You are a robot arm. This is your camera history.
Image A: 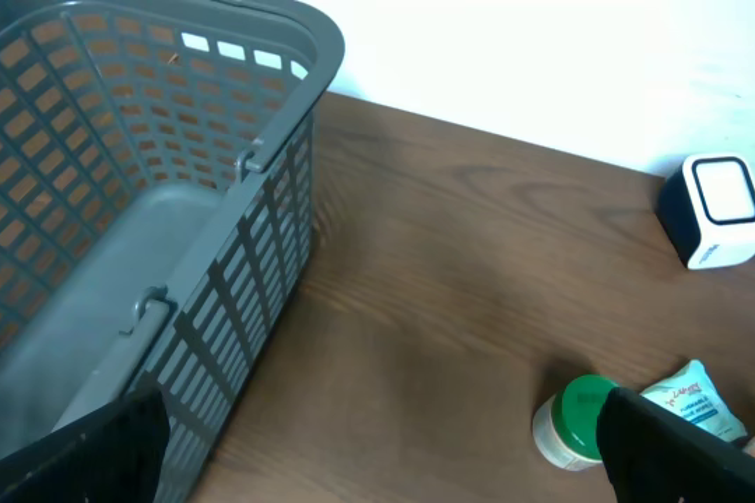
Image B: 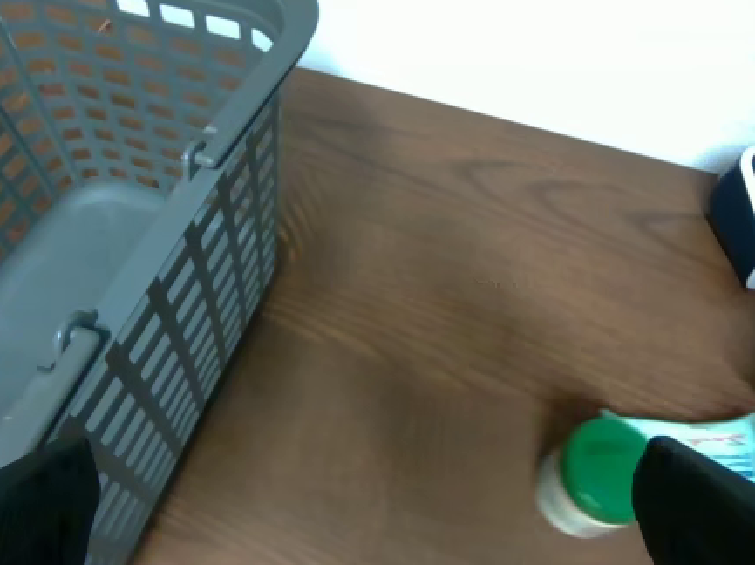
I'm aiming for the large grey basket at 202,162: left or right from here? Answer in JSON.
{"value": "left"}
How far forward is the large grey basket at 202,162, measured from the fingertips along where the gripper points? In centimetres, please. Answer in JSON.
{"value_cm": 17.6}
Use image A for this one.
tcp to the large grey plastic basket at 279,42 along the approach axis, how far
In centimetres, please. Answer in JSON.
{"value_cm": 32.1}
